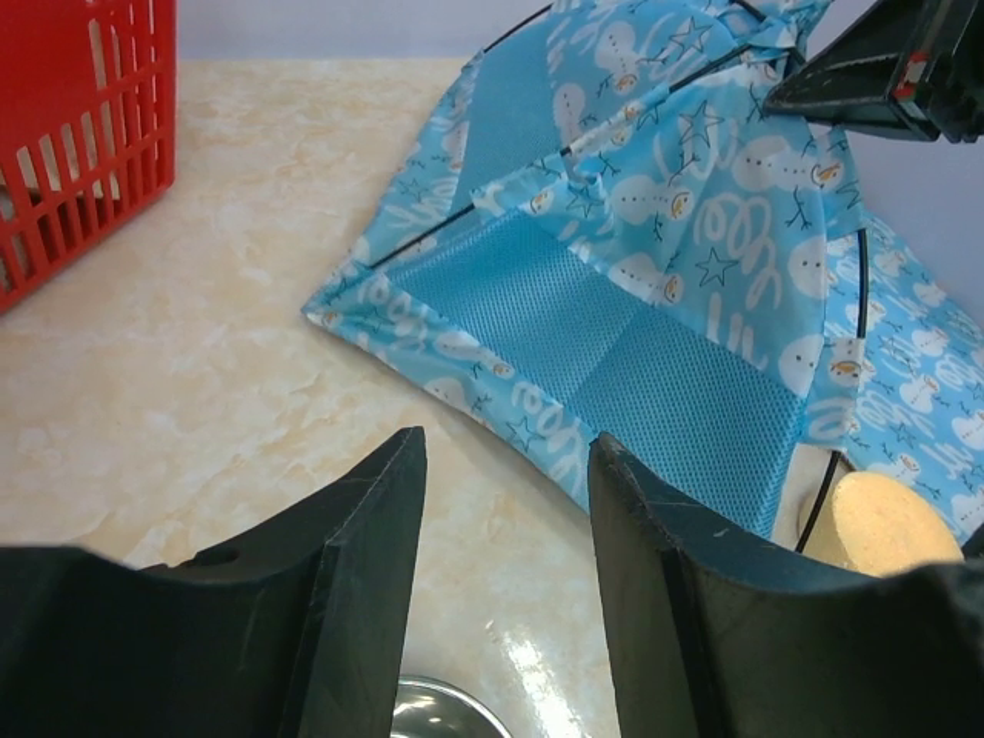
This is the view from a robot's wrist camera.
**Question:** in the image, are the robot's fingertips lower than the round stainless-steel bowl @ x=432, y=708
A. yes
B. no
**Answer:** B.

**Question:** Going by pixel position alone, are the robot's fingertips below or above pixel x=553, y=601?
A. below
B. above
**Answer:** B.

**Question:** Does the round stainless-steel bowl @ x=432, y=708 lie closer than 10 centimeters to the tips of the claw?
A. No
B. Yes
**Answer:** A.

